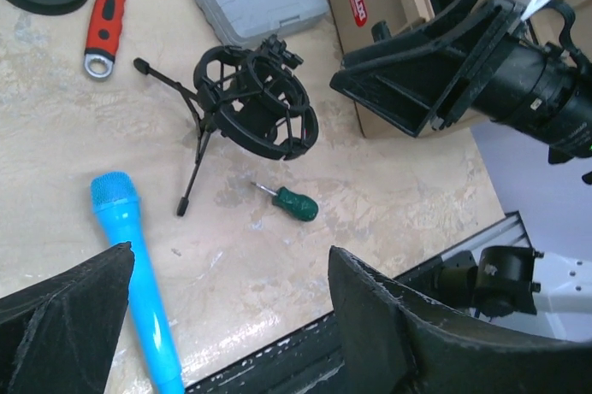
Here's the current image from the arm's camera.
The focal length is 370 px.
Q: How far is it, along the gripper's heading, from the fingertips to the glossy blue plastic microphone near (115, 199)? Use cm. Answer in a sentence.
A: The remaining forward travel before the fingers are even with the glossy blue plastic microphone near (115, 199) is 15.3 cm.
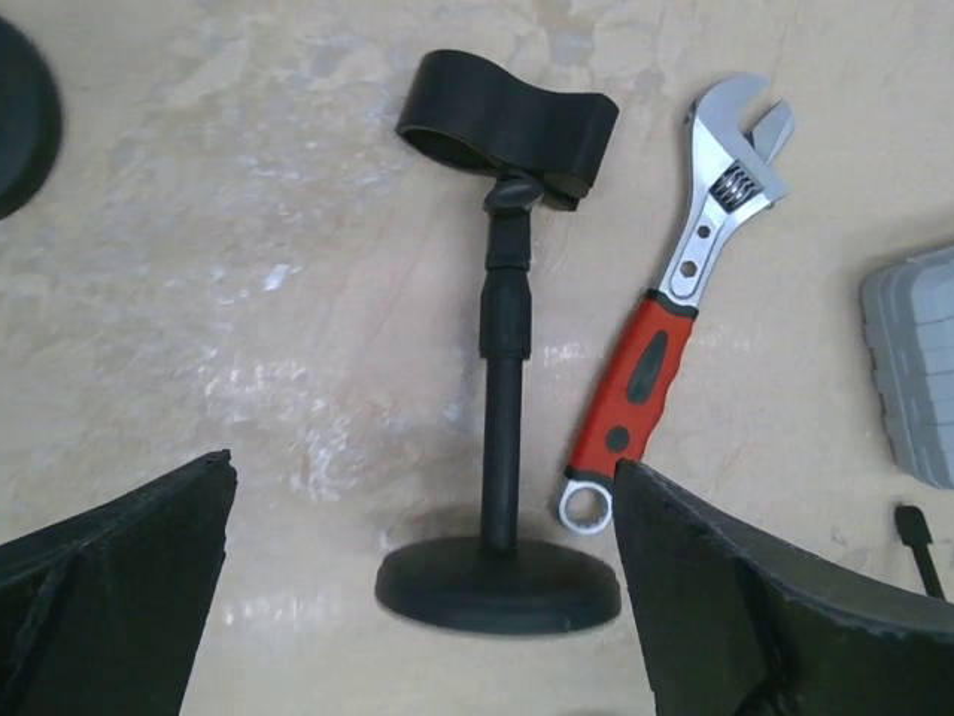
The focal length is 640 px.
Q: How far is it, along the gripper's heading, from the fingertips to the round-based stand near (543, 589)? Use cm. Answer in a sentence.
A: The remaining forward travel before the fingers are even with the round-based stand near (543, 589) is 2.4 cm.
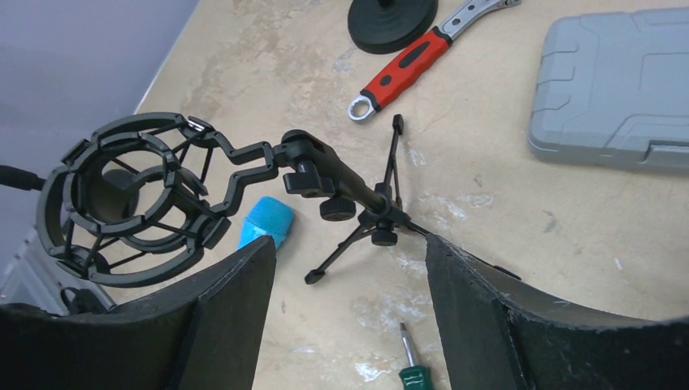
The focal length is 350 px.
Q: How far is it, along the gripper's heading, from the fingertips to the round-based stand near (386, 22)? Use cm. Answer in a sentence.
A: The remaining forward travel before the fingers are even with the round-based stand near (386, 22) is 34.3 cm.
